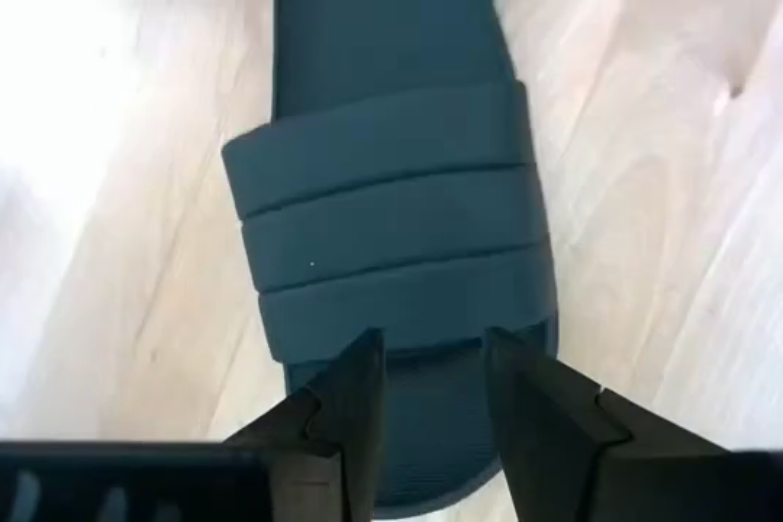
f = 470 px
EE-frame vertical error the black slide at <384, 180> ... Up by 3.2 centimeters
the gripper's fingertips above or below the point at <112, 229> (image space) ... Below
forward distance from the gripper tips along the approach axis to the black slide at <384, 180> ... 4.4 centimeters
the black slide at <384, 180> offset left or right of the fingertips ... Left by 0.8 centimeters
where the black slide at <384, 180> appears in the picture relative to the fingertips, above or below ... Above
